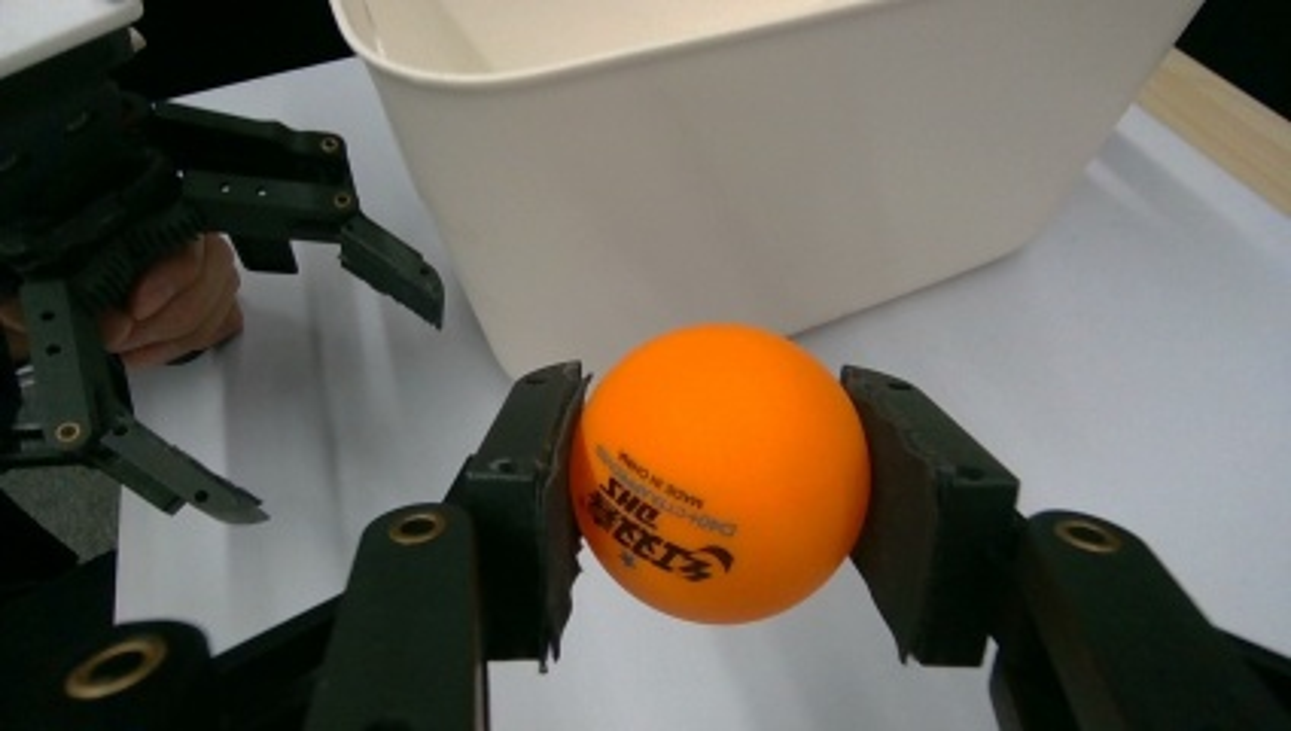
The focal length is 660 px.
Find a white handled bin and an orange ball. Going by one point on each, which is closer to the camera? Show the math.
White handled bin: pixel (750, 159), depth ≈ 17.1 cm
Orange ball: pixel (720, 458), depth ≈ 6.3 cm
Comparison: 6.3 < 17.1
Answer: orange ball
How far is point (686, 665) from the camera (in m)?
0.208
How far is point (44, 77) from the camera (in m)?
0.157
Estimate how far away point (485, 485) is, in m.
0.067
